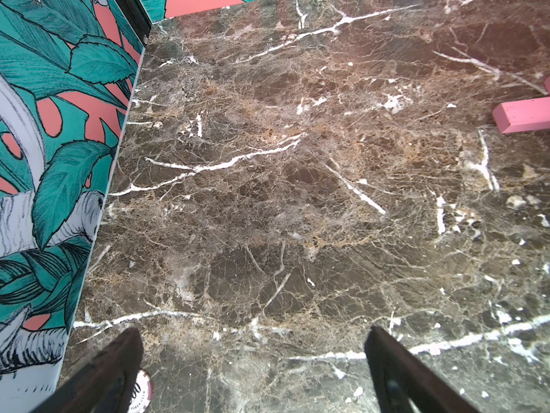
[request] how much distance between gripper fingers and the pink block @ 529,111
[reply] Roughly 36.5 cm.
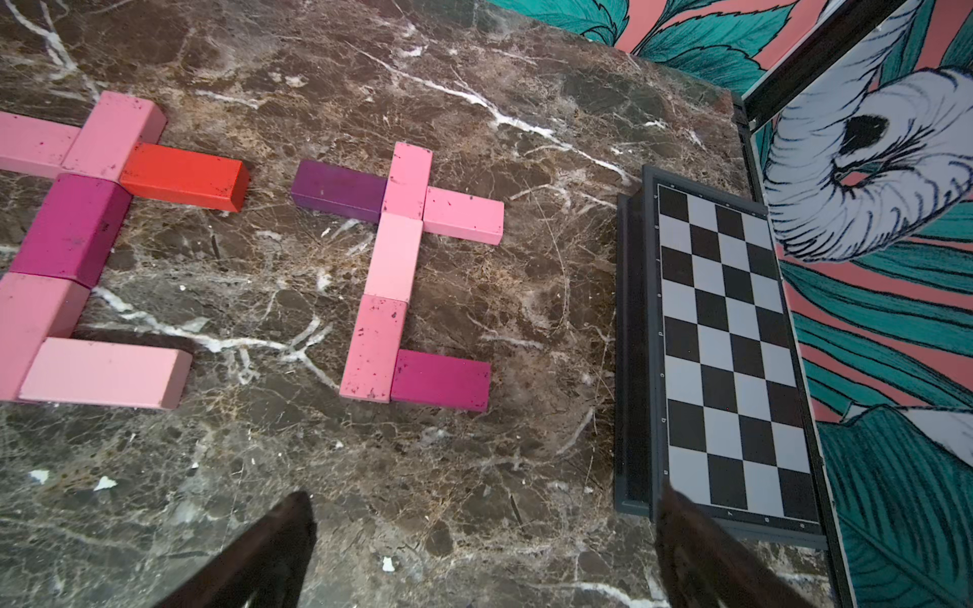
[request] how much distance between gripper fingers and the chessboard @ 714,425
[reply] Roughly 20.2 cm.
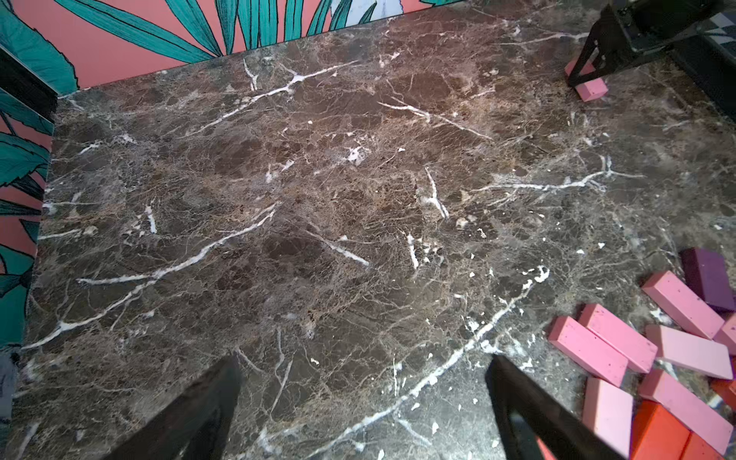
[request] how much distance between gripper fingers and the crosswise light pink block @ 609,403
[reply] Roughly 28.2 cm.
